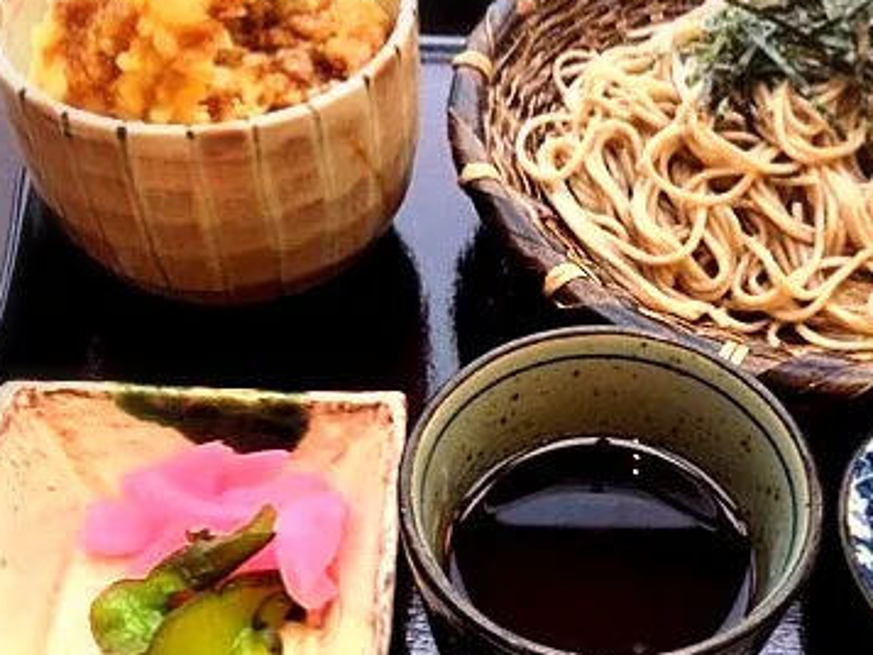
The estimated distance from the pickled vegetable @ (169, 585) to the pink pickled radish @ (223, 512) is 0.8 in.
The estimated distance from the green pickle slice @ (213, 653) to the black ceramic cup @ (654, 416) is 4.0 in.
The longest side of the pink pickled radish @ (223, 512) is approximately 2.1 in.
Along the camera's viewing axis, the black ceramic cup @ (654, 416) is 17.6 in out.
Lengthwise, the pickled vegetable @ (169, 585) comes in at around 1.8 in.
